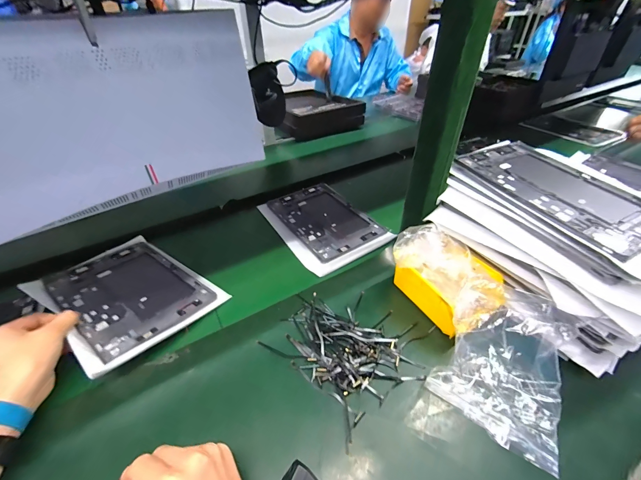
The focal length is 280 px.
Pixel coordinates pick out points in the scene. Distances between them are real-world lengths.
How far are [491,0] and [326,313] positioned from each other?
0.431 m

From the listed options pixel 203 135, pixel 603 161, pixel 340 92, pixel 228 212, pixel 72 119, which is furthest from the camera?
pixel 340 92

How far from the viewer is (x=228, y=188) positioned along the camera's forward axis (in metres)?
0.915

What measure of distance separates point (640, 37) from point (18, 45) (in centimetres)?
194.1

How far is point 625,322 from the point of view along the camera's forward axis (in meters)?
0.312

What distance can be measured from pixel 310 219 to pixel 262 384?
364mm

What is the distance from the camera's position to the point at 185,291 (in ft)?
1.579

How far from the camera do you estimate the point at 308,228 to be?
62.1 centimetres

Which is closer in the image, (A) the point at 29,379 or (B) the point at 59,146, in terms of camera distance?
(A) the point at 29,379

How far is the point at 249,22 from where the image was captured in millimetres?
754

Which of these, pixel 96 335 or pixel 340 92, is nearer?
pixel 96 335

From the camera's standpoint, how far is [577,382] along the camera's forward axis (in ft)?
1.195

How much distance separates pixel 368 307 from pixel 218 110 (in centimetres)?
47.5

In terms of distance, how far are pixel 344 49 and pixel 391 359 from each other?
1558 mm

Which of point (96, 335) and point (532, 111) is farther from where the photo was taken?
point (532, 111)

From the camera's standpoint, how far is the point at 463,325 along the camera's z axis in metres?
0.384

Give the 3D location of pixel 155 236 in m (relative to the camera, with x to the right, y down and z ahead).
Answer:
(-0.365, -0.007, 0.625)

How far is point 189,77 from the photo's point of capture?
0.495 metres

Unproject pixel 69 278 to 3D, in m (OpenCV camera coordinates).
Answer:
(-0.436, 0.067, 0.491)

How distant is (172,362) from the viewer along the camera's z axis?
388 millimetres

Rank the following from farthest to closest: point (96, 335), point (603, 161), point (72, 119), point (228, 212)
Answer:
point (603, 161) > point (228, 212) > point (72, 119) > point (96, 335)

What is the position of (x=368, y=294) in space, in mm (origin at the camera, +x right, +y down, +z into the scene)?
(80, 91, 475)

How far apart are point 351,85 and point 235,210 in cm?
122.2
